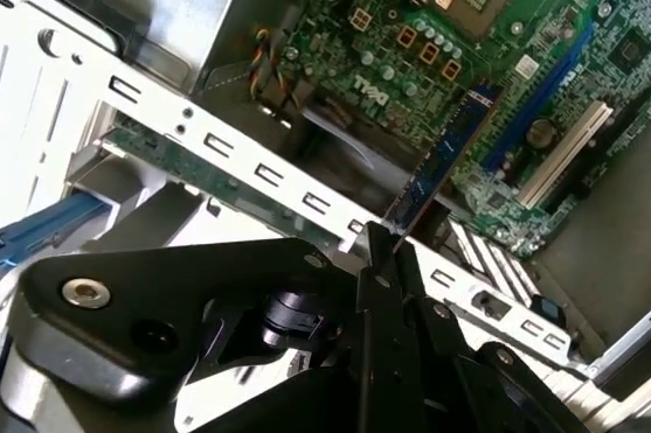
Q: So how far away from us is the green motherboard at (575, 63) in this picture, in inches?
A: about 12.3 in
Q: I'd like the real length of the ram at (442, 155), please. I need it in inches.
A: about 2.1 in
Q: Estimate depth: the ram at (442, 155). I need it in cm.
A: about 14.5 cm
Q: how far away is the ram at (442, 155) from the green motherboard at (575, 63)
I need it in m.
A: about 0.230 m
